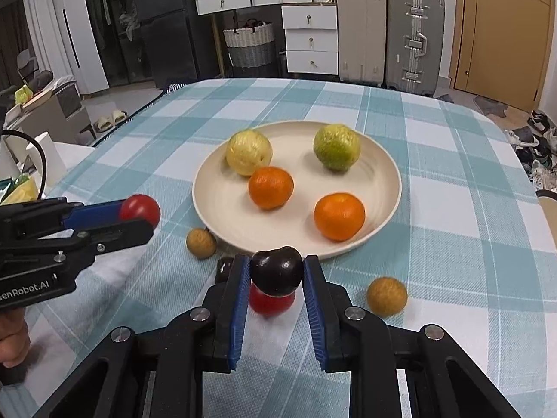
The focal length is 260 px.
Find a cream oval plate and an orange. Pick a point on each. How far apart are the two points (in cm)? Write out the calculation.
Cream oval plate: at (223, 203), depth ~ 25.6 cm
Orange: at (340, 213), depth ~ 19.6 cm
Difference in the image plane ~ 10.1 cm
Depth difference = 25.6 - 19.6 = 6.0 cm
Total distance = sqrt(difference in the image plane**2 + depth difference**2) = sqrt(10.1**2 + 6.0**2) = 11.7 cm
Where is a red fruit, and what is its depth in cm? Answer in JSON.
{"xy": [139, 205], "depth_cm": 16.4}
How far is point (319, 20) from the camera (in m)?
1.571
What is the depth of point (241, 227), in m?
0.233
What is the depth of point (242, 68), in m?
2.027
